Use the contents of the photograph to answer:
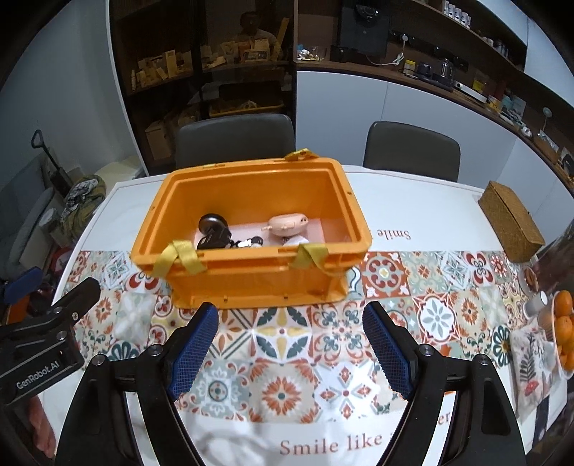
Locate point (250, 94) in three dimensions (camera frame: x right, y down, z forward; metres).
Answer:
(-0.233, -0.884, 1.050)

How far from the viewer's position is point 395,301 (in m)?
0.35

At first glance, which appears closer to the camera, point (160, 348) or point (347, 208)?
point (160, 348)

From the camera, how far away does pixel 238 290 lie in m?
0.32

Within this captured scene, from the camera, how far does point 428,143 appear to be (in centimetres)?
54.6

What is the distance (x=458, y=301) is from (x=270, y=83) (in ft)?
4.47

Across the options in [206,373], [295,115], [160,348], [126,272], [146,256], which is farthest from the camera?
[295,115]

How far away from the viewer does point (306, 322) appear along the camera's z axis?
12.93 inches

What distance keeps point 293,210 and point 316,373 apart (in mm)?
287

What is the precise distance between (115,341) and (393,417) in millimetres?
482

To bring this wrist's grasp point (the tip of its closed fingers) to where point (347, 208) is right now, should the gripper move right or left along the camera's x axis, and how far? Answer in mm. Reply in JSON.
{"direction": "right", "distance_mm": 74}

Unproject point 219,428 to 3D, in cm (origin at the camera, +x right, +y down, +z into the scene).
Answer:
(-10.0, 25.6, 22.2)

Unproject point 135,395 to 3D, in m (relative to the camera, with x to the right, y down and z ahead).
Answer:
(-0.253, 0.242, 0.231)

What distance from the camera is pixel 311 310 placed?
13.40 inches

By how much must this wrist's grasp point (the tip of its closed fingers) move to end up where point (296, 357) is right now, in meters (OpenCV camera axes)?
(0.007, 0.124, 0.166)

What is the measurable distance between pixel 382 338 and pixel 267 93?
1348 mm

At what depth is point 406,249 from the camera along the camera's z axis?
415mm

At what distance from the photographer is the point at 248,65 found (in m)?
0.72

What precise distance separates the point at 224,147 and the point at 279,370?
1.988 ft

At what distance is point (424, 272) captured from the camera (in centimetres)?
38.0

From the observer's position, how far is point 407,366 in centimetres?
6.5

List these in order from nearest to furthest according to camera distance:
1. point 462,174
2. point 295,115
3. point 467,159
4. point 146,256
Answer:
point 146,256, point 295,115, point 467,159, point 462,174

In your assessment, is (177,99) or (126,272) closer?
(126,272)

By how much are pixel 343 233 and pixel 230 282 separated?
0.17 metres

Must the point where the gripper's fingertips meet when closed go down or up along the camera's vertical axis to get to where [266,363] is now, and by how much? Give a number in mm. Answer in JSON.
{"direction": "down", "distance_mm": 132}

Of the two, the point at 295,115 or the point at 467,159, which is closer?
the point at 295,115

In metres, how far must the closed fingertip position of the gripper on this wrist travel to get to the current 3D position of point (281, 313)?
0.22
